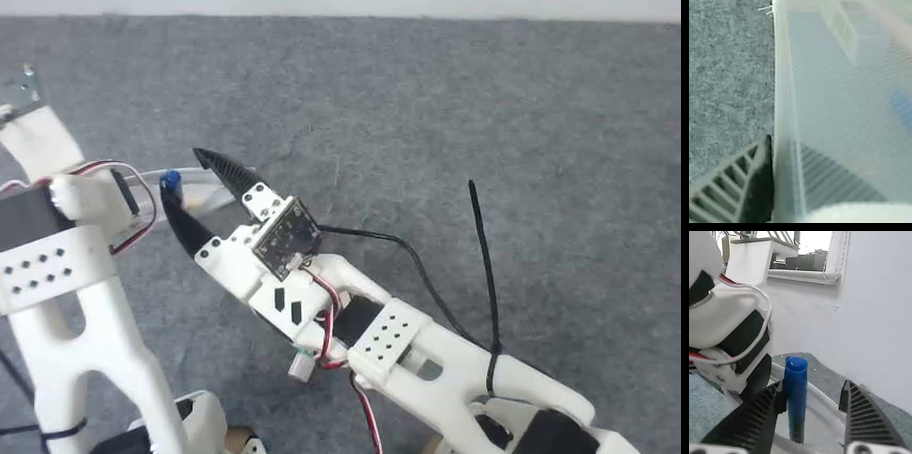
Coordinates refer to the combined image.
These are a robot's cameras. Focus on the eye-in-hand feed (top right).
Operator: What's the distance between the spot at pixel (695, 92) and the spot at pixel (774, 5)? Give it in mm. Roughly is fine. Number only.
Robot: 65
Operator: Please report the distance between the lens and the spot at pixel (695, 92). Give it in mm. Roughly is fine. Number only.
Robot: 261
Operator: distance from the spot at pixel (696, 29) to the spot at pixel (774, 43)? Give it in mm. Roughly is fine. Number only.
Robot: 42
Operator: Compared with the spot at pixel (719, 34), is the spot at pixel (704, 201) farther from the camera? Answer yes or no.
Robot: No.
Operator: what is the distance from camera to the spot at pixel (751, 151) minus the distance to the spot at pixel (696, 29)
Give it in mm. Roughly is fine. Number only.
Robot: -129
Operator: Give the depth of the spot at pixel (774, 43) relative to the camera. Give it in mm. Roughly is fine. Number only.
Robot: 262
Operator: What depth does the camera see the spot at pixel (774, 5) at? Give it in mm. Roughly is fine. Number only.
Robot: 260
